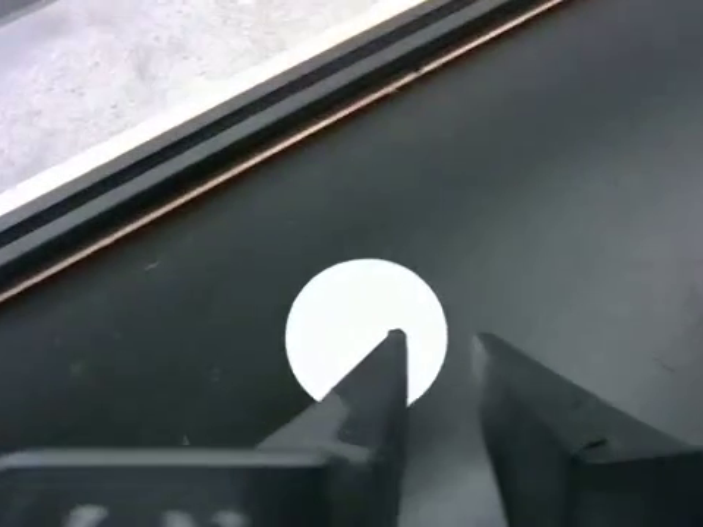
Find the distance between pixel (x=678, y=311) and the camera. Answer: I'd say 19.4 cm.
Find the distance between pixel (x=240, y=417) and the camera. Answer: I'd say 19.3 cm.
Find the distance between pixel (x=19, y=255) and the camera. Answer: I'd say 20.6 cm.
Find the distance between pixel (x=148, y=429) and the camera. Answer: I'd say 19.4 cm.
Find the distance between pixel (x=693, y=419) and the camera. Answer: I'd say 18.3 cm.
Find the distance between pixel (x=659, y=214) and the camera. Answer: I'd say 20.5 cm.
